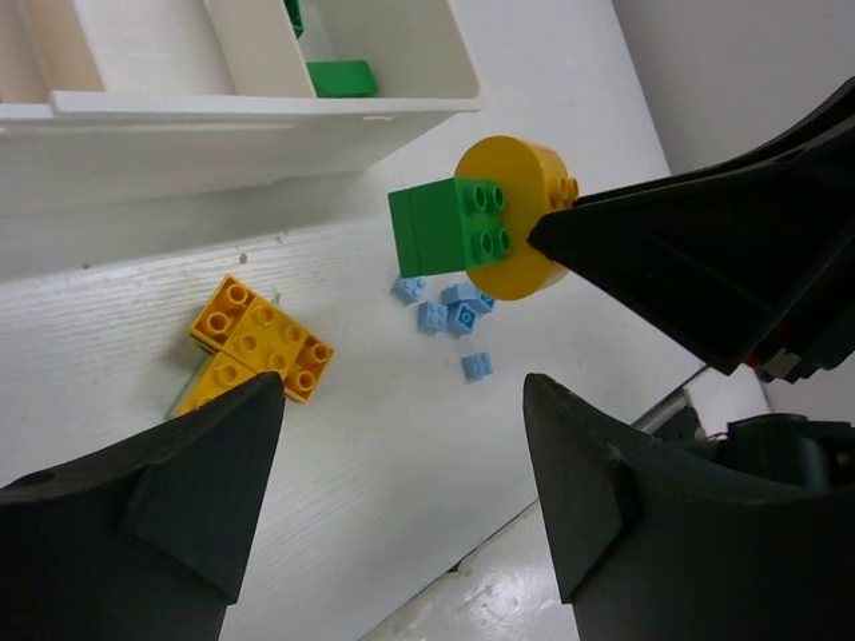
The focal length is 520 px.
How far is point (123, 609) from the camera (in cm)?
7.3
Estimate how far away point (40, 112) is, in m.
0.145
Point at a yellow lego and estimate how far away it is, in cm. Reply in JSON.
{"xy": [539, 187], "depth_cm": 19.3}
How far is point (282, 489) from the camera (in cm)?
25.8
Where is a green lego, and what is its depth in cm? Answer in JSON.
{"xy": [456, 212], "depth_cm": 17.9}
